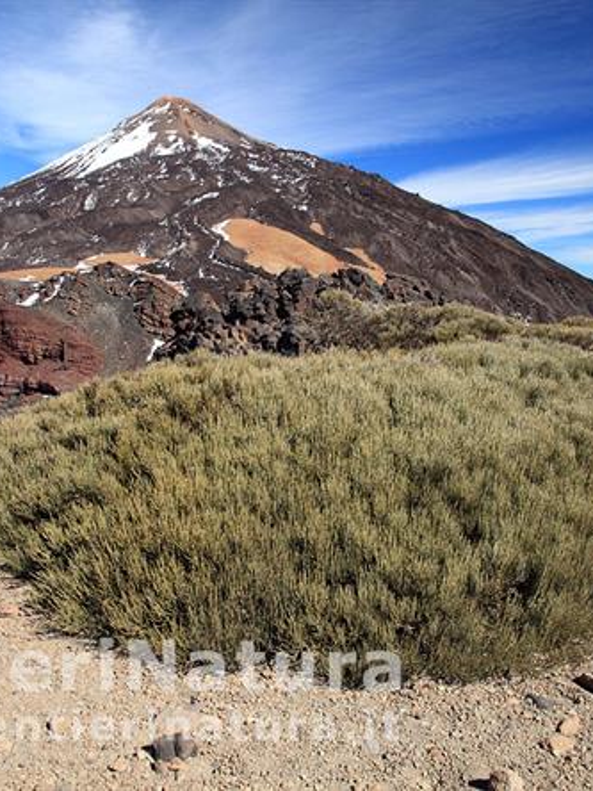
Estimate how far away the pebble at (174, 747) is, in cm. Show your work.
Endpoints: (144, 749), (196, 742)
Physical span: about 22.6 cm
Span in pixels = sqrt((196 - 144)^2 + (749 - 742)^2) = 52 px
Focal length: about 630 px
Depth = focal length * physical span / span in pixels = 630 * 22.6 / 52 = 273.8 cm
